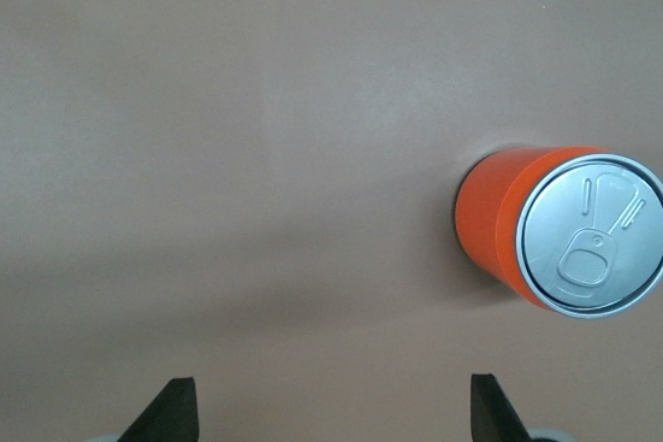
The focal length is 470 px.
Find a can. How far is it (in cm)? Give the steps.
Pixel: (569, 223)
Edge pixels: (539, 306), (589, 146)
Span in pixels = √((589 − 539)² + (306 − 146)²) = 168 px
Actual span ≈ 16.6 cm
Depth = focal length × actual span ÷ span in pixels = 470 × 16.6 ÷ 168 = 46.4 cm
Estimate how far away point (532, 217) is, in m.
0.450
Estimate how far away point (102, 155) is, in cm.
61.2
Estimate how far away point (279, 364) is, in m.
0.666
